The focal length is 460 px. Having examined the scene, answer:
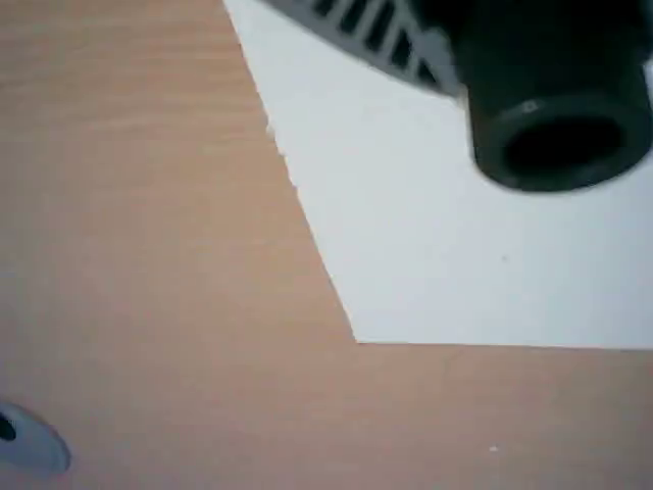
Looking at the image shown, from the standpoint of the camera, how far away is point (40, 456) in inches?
9.00

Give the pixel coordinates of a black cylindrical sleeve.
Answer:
[557,128]
